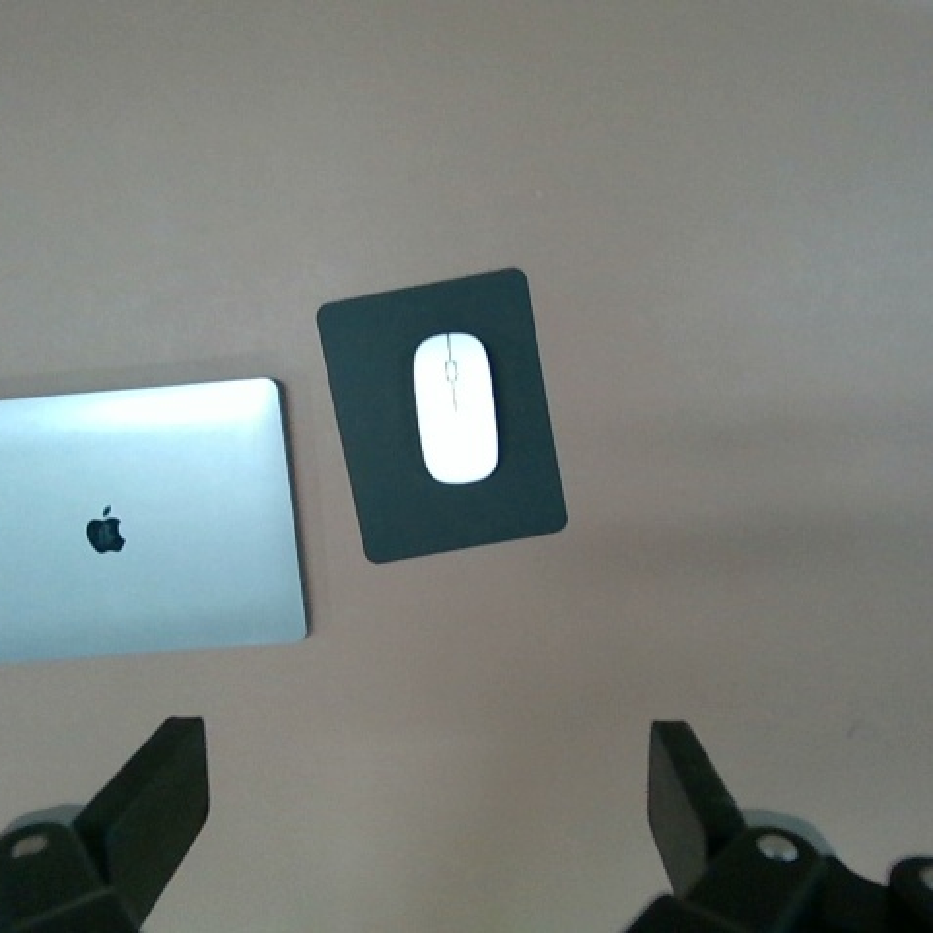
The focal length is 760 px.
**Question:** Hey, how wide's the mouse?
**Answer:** Maybe 60 mm.

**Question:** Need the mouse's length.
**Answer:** It comes to about 113 mm.

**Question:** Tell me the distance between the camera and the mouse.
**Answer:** Depth: 568 mm.

